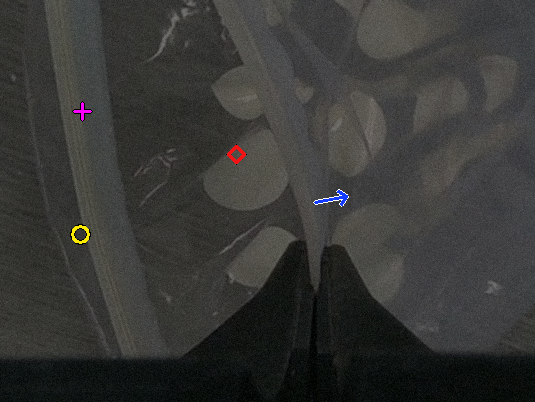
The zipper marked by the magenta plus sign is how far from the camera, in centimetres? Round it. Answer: 25
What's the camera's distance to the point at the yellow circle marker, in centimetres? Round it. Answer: 25
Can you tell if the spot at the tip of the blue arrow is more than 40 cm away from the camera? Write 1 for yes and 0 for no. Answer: 0
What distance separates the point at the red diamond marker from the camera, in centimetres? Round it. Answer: 26
